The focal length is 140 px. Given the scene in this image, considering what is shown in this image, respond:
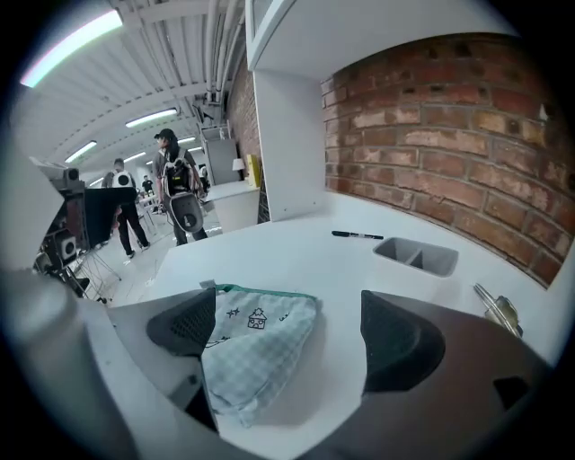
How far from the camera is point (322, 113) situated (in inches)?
15.61

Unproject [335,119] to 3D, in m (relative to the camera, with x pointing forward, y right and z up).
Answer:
(0.426, 0.187, 0.419)

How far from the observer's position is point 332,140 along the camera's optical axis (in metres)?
0.48

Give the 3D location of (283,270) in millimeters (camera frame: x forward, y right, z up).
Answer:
(261, -7, -87)

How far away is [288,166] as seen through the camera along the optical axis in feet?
1.39

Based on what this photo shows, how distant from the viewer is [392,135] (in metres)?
0.28

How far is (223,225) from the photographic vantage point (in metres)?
1.24

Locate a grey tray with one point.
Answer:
(415,256)

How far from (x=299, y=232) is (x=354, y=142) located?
1.218 ft

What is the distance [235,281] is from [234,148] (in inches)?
98.65

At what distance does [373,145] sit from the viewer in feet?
1.14

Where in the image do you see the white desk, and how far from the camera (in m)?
[270,261], 0.288 m

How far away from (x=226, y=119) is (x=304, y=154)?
3637 mm

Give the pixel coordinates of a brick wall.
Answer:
(431, 127)

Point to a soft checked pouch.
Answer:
(256,346)

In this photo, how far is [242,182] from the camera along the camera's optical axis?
183.8 centimetres

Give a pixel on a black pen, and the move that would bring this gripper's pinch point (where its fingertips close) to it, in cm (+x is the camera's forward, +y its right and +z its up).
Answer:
[358,235], offset (23.2, 20.0, 2.9)

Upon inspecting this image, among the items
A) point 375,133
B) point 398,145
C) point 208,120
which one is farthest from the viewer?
point 208,120

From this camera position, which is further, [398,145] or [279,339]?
[398,145]

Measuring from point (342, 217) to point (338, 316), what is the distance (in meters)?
0.35

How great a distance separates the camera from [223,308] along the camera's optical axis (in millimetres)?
160

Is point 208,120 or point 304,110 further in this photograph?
point 208,120
